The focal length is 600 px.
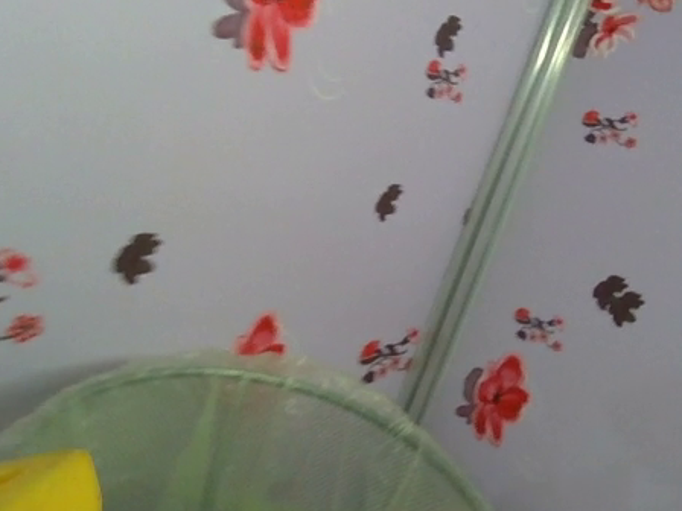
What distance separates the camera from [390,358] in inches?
29.15

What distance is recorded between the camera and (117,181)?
43.1 centimetres

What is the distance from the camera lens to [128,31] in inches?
15.61

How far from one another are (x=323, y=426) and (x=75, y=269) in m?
0.208

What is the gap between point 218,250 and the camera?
0.510 metres

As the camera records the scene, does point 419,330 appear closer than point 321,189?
No

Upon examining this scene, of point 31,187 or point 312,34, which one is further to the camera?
point 312,34

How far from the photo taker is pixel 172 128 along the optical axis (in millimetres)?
442

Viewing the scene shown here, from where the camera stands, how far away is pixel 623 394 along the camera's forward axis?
62.6 cm

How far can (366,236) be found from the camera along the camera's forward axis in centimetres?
62.6

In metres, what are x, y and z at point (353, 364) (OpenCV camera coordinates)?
(0.016, 0.126, 0.695)

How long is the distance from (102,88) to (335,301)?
316 mm

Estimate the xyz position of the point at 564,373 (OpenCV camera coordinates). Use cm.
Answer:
(25.8, 13.6, 67.1)

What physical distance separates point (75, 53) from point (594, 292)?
1.811 ft

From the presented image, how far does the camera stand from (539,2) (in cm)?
66.9

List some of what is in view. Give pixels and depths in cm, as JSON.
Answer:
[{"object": "flowered wall", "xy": [204, 122], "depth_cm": 45.7}, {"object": "bin", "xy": [250, 373], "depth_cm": 42.8}]

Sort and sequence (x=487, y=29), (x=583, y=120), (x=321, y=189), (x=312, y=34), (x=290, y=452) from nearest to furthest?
(x=290, y=452)
(x=312, y=34)
(x=321, y=189)
(x=487, y=29)
(x=583, y=120)
